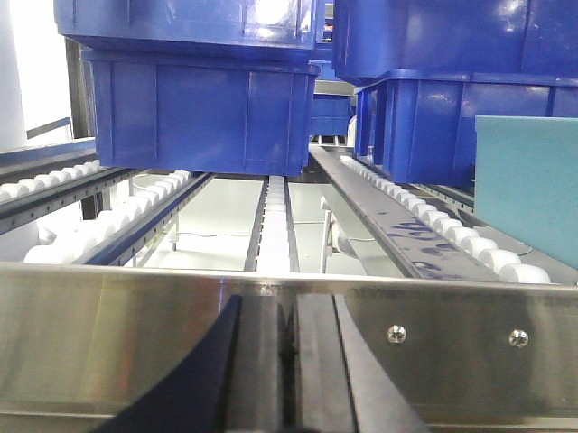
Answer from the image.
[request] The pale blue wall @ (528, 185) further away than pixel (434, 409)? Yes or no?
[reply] yes
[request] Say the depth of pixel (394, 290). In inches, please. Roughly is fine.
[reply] 9 in
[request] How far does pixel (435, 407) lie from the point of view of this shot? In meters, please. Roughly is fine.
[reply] 0.22 m
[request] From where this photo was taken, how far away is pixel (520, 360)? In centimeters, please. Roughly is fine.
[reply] 22 cm
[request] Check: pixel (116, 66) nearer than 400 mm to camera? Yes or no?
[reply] no
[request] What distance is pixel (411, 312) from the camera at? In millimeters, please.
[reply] 219 mm
